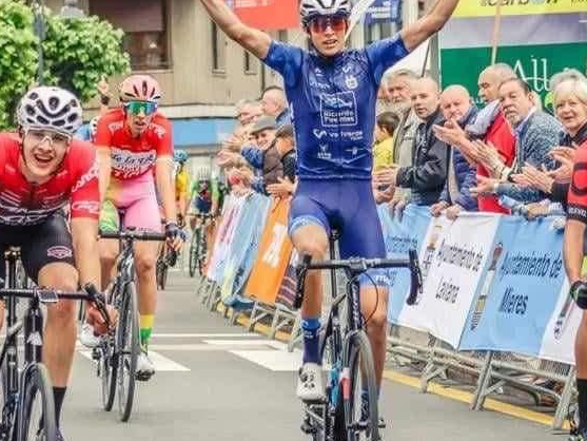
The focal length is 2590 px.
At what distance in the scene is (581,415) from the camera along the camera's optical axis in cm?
1100

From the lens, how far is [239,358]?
20.3 meters

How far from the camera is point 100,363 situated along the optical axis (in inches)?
627

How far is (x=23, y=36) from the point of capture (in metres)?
75.0

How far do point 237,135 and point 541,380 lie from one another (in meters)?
11.2

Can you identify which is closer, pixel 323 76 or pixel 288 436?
pixel 323 76

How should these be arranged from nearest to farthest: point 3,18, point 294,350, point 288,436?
point 288,436 → point 294,350 → point 3,18

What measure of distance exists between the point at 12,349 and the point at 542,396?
718 centimetres

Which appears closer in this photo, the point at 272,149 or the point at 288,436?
the point at 288,436

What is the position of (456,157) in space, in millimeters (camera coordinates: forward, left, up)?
(17665, -1114, 428)

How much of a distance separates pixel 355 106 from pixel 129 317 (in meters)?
4.27

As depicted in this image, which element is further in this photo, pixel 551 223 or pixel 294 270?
pixel 294 270

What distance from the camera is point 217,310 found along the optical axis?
91.3 ft

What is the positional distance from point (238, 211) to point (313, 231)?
15199 millimetres

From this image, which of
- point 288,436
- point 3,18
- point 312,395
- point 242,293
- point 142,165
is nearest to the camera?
point 312,395

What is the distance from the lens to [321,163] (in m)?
11.9

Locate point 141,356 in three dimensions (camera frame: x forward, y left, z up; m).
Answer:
(15.80, 0.92, -0.83)

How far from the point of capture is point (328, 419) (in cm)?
1125

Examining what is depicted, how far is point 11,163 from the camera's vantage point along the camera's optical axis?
10142 millimetres

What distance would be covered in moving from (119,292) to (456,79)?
7.60 meters

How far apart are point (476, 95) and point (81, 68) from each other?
55050 mm

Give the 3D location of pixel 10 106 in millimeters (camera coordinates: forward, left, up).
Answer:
(76400, 8338, 3363)

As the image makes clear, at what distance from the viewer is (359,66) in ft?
38.8
